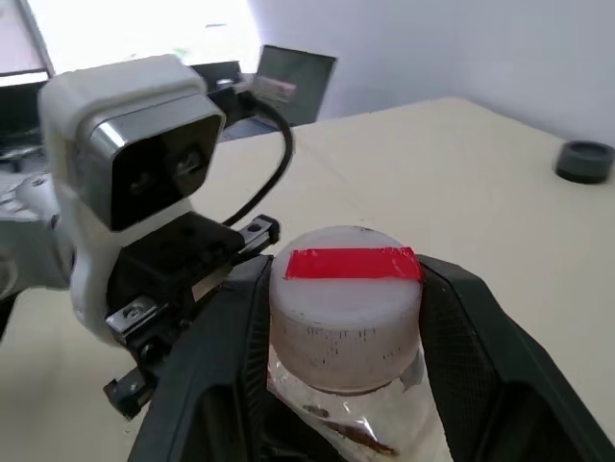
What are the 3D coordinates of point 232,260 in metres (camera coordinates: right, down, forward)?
(-0.028, 0.012, 0.155)

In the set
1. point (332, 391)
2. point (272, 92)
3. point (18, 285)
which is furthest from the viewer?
point (272, 92)

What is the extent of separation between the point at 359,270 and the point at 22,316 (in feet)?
1.255

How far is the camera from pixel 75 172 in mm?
119

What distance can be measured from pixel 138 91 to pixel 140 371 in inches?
3.71

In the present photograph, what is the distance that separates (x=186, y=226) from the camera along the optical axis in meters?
0.163

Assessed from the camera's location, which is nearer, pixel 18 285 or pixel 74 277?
pixel 74 277

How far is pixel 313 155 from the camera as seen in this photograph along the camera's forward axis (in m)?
0.614

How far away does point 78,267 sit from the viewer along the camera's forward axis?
5.80 inches

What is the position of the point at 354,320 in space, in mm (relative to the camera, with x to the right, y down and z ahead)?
(11, 19, 81)

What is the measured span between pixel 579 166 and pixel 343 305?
550 mm

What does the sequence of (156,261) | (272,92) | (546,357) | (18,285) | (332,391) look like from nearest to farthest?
(546,357) → (332,391) → (156,261) → (18,285) → (272,92)

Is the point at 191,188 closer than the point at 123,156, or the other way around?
the point at 123,156

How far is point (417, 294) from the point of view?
0.086m

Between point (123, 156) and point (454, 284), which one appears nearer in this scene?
point (454, 284)

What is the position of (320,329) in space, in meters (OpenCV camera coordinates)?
(0.004, 0.021, 0.082)

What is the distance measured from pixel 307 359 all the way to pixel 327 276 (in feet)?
0.065

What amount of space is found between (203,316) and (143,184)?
66 mm

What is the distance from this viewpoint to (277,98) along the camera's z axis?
108.0 centimetres

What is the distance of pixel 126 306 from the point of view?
0.137m

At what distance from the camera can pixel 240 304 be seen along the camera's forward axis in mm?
76

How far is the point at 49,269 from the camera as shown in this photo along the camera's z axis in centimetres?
19.3

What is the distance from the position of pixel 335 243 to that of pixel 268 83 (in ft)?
3.588
